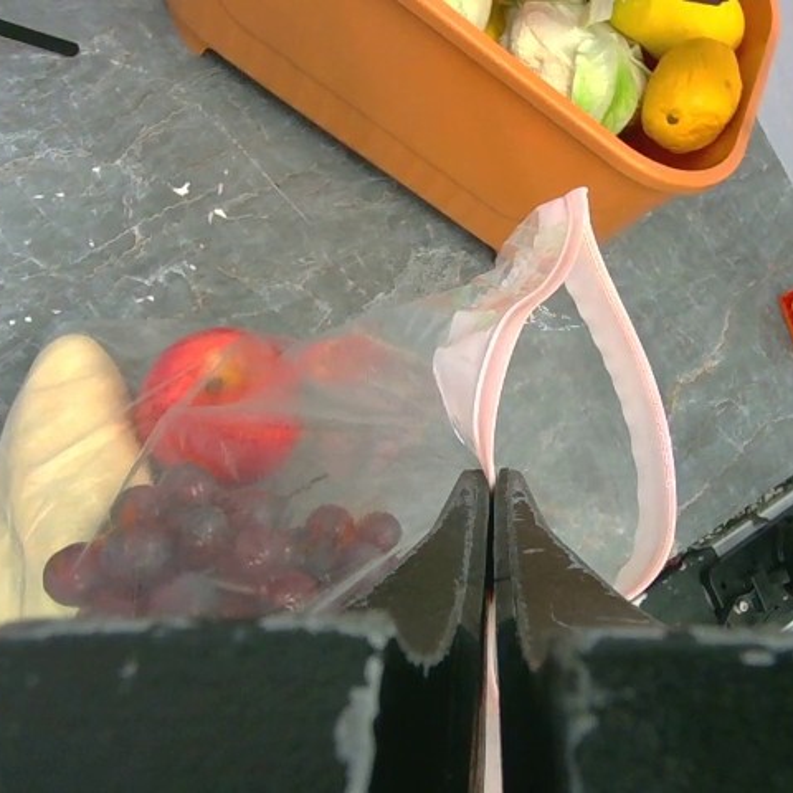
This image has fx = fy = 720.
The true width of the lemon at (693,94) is 2 inches.
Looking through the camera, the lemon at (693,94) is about 17 inches away.
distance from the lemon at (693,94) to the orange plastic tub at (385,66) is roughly 7 inches
